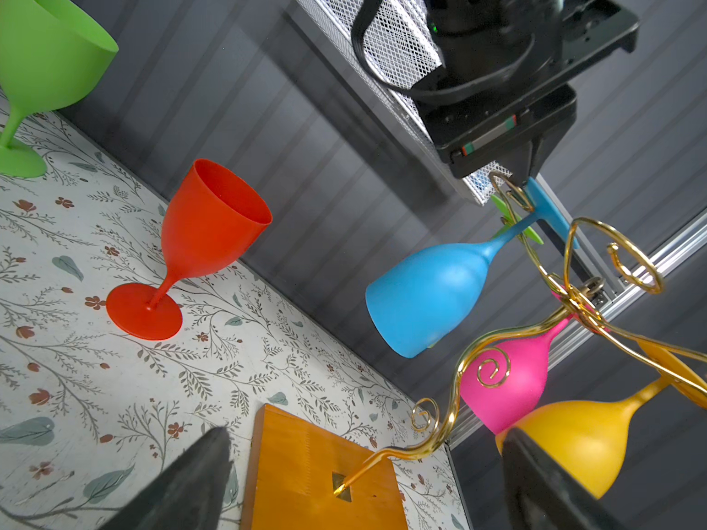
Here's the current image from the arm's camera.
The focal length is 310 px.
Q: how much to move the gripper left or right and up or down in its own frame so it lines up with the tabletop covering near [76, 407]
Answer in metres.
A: 0.219 metres left, 0.107 metres down
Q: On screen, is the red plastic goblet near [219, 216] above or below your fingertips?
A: Above
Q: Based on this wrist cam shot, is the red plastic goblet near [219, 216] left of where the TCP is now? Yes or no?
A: Yes
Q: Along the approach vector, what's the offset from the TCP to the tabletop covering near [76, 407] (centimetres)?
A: 10.6 centimetres
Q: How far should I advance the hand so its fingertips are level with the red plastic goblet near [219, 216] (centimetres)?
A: 19.8 centimetres
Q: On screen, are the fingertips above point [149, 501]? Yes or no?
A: Yes
